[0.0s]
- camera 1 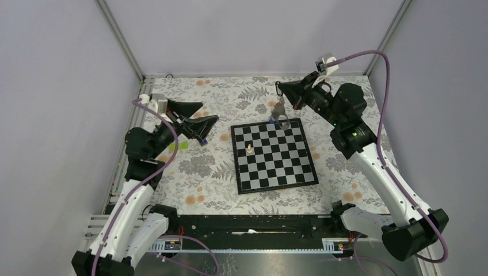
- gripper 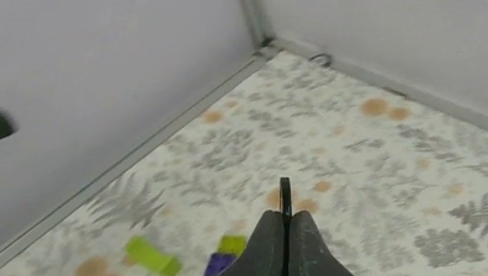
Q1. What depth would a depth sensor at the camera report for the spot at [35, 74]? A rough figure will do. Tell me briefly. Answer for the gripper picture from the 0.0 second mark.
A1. Roughly 80 cm.

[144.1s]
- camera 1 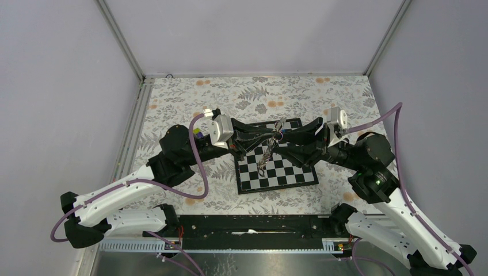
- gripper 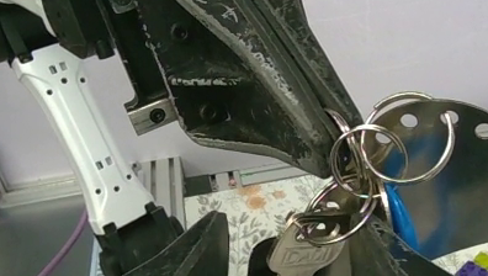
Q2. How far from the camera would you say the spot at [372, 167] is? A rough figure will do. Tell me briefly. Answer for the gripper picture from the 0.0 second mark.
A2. Depth: 69 cm.

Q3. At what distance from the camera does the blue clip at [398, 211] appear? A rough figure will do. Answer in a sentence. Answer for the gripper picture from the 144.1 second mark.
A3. That's 14 cm.

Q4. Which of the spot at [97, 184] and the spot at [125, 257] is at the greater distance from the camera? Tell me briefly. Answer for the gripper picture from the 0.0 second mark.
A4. Probably the spot at [97, 184].

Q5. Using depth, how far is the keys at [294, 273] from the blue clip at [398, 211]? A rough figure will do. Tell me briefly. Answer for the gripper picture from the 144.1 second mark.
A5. Just about 4 cm.

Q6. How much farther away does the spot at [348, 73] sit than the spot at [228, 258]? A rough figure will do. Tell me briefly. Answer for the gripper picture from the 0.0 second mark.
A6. 23 cm more distance.

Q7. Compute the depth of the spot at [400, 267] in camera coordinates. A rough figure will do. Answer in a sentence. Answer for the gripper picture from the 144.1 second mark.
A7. I'd estimate 10 cm.

